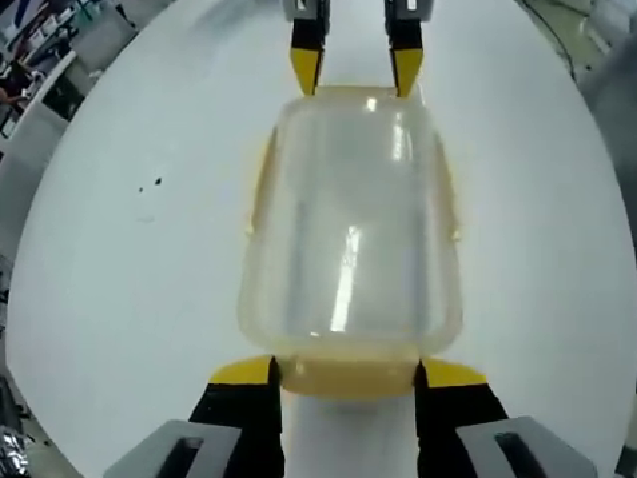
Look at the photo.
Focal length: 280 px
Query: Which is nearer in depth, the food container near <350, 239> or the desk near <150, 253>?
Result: The food container.
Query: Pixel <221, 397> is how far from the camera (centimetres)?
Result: Approximately 8cm.
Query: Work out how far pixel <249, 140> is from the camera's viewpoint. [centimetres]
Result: Approximately 31cm.
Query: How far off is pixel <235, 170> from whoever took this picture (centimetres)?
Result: Approximately 30cm.
